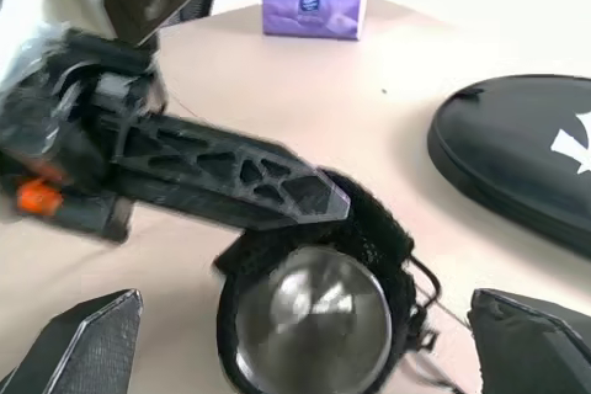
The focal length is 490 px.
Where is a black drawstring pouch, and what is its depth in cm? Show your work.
Position in the image: (390, 248)
Edge pixels: (229, 381), (406, 234)
Size in the image = √((406 − 229)² + (381 − 234)²) = 230 px
Actual size ≈ 7.7 cm
Distance from the camera = focal length × actual size / size in the image = 490 × 7.7 / 230 = 16.4 cm
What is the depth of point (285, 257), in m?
0.160
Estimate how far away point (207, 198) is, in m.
0.146
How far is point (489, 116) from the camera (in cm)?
37.5
